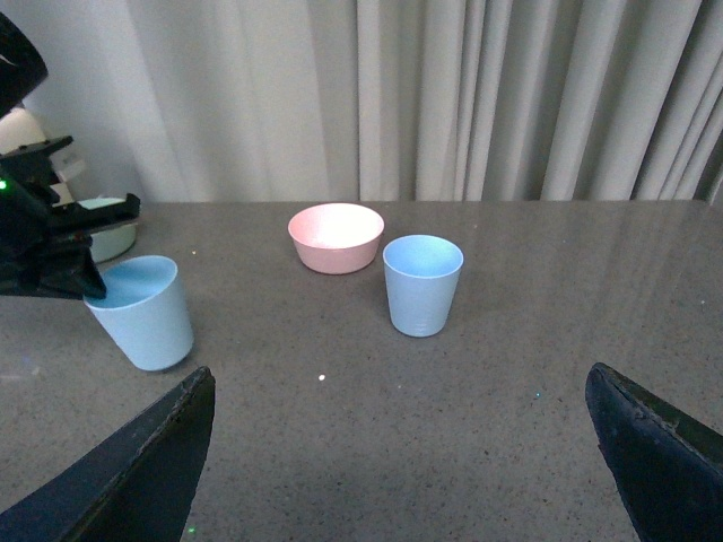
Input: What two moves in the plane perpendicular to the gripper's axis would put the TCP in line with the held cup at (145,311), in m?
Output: Left 0.182 meters / down 0.133 meters
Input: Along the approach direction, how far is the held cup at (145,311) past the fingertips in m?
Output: 0.219 meters
